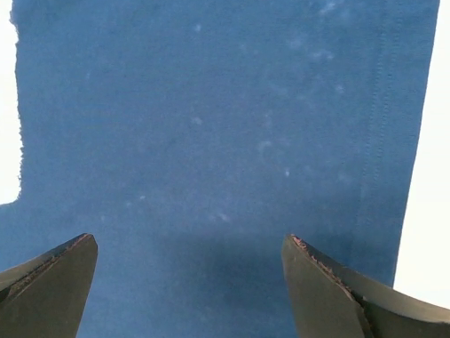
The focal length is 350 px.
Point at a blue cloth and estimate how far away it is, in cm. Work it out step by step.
Position in the image: (204, 124)
Edge pixels: (24, 144), (404, 211)
Span in the image = sqrt((404 - 24)^2 + (211 - 144)^2) = 386 px
Real span: about 25.8 cm
Depth = focal length * real span / span in the image = 350 * 25.8 / 386 = 23.4 cm
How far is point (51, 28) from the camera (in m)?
0.236
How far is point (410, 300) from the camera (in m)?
0.082
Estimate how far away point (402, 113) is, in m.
0.183
